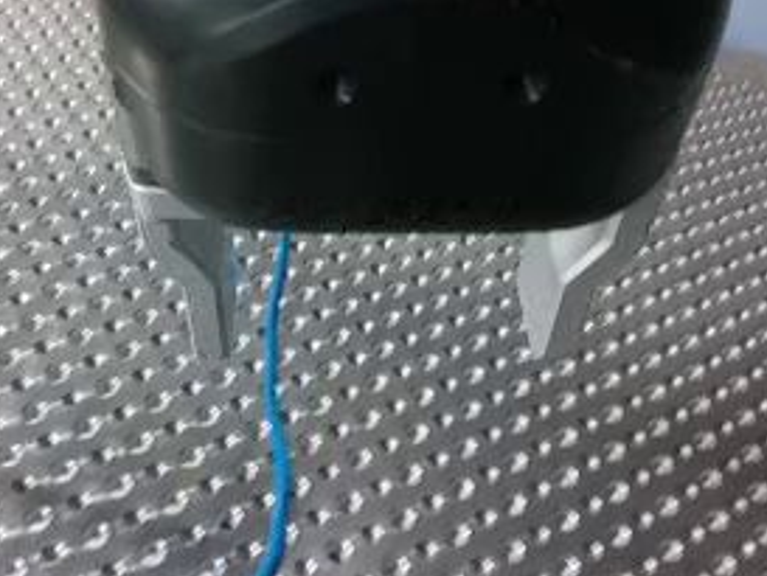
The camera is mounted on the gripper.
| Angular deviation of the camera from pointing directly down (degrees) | 47 deg |
